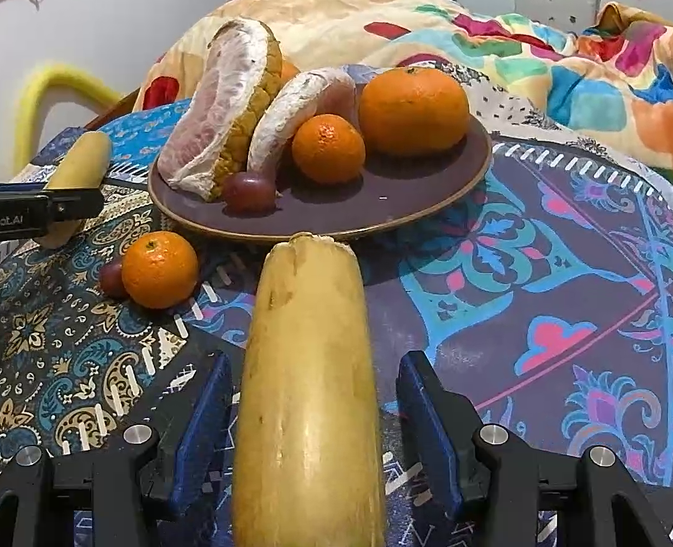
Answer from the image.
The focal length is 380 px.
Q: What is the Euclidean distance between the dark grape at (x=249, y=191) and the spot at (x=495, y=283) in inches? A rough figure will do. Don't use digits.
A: five inches
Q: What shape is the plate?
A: Round
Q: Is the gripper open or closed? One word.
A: Open
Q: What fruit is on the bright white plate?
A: The plate isn't white but dark purplish-brown, and it holds orange citrus fruits, a dark grape and a cut pomelo-like fruit.
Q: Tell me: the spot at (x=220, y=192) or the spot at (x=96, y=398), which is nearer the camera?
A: the spot at (x=96, y=398)
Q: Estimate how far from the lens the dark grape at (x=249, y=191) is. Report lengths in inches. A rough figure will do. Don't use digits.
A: seven inches
